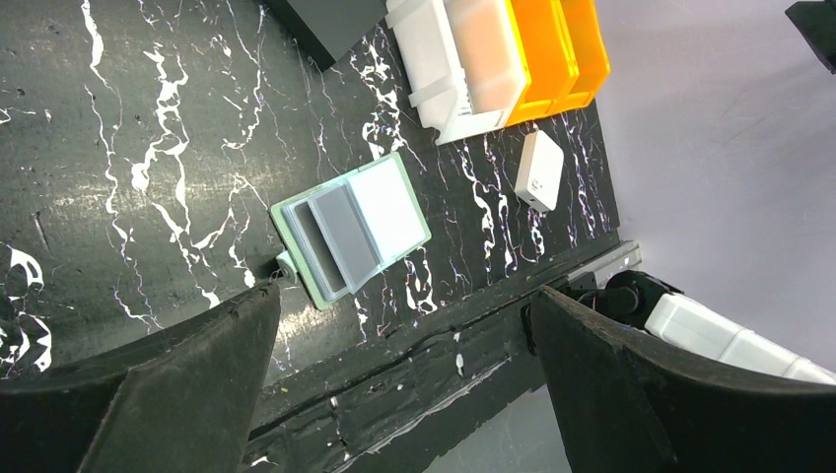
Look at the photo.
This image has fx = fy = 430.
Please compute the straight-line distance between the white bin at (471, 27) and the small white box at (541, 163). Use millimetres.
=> 208
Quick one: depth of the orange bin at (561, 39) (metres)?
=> 0.568
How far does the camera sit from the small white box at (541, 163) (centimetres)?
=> 60.8
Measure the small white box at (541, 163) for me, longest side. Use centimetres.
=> 11.1
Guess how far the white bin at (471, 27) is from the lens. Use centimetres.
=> 51.9
